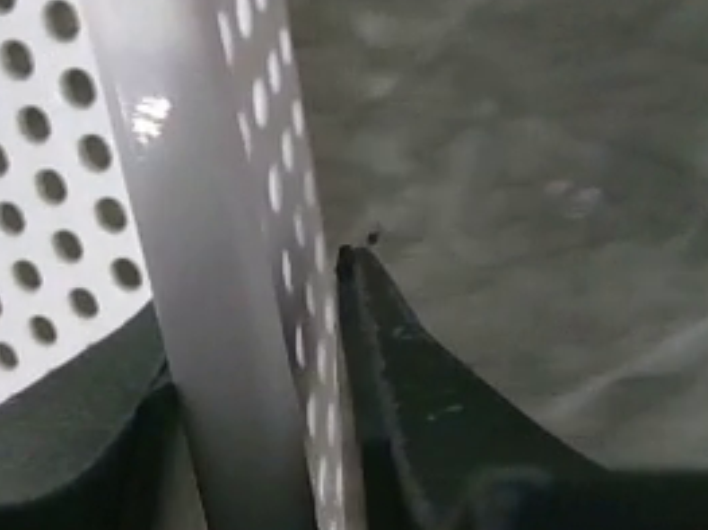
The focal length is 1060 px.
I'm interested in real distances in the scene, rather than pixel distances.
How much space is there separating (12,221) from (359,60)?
69 mm

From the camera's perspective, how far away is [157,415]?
0.289ft

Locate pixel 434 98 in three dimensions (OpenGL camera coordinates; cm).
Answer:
(1.3, 2.7, -16.8)

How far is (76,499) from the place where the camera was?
6.3cm

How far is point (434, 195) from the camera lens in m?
0.18

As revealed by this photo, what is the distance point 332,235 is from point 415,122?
0.03 metres

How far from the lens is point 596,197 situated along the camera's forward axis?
16.9 centimetres

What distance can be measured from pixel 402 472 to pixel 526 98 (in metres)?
0.10

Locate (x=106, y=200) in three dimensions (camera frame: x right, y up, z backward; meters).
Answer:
(-0.042, 0.011, -0.178)

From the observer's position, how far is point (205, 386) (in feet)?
0.31

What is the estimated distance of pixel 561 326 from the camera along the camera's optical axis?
0.18 m

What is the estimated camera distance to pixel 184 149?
0.09 meters

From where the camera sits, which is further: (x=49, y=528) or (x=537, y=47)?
(x=537, y=47)

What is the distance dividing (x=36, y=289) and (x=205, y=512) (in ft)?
0.33

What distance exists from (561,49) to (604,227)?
3.1cm

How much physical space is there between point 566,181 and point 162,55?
0.328 ft

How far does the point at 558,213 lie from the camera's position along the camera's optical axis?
172 millimetres

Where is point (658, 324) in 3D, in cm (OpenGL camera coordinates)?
(5.0, -0.9, -17.7)

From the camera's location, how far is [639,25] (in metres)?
0.15
